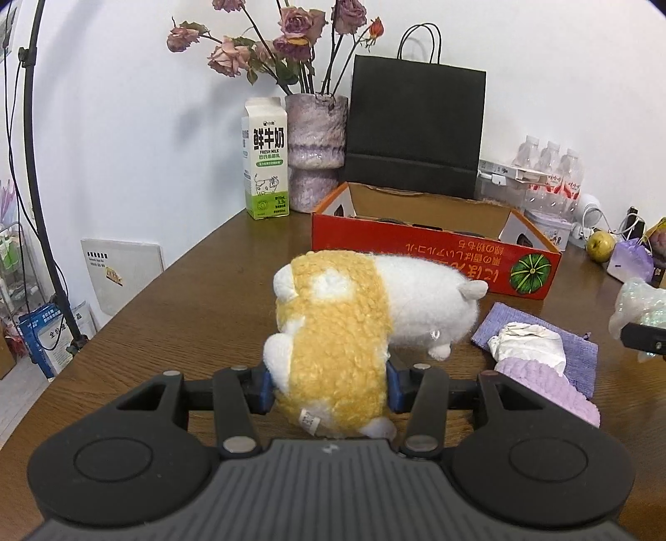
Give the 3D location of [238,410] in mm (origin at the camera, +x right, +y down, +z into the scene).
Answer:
(-25, 35, 74)

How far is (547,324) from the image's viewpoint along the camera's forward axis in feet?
0.935

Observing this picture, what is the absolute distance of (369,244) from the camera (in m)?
0.367

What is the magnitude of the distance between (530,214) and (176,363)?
656 millimetres

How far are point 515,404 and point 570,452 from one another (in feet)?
0.110

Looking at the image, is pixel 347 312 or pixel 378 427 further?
pixel 347 312

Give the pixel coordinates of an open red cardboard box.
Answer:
(433,254)

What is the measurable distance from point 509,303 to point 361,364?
0.305 metres

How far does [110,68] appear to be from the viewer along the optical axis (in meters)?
0.583

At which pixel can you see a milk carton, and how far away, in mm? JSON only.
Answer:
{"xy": [267, 162], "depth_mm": 524}

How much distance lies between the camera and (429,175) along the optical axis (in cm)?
53.5

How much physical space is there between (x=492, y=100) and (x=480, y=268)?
17.98 inches

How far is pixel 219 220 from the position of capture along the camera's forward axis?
0.767 meters

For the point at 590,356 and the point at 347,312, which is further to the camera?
the point at 590,356

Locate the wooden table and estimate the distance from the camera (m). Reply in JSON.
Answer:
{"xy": [187, 300], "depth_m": 0.320}

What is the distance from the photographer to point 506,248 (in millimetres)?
326

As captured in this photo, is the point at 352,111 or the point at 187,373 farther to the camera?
the point at 352,111

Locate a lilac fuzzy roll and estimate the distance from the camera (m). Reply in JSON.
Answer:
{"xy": [545, 387], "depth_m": 0.160}

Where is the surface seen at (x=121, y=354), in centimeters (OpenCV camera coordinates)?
(-19.3, 7.1, 23.3)

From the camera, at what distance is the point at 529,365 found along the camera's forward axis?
0.589ft

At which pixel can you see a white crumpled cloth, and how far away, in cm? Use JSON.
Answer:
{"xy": [529, 341], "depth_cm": 24.0}

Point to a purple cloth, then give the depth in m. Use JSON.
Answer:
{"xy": [570, 346], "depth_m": 0.249}

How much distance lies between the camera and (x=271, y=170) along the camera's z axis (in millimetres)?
537
